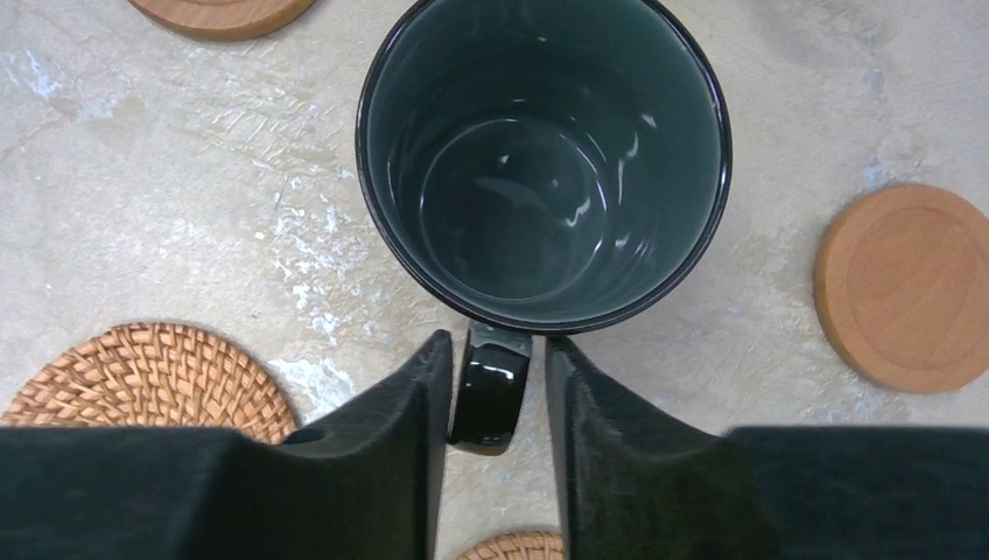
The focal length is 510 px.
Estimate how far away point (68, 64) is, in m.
0.191
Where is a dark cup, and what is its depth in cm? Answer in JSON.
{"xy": [542, 163], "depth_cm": 18.2}
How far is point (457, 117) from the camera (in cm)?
16.6
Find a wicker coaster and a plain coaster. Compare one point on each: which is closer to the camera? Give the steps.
Wicker coaster: pixel (152, 378), depth ≈ 18.3 cm
Plain coaster: pixel (904, 286), depth ≈ 21.2 cm
Depths: 18.3 < 21.2
Closer to the camera: wicker coaster
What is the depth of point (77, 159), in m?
0.189
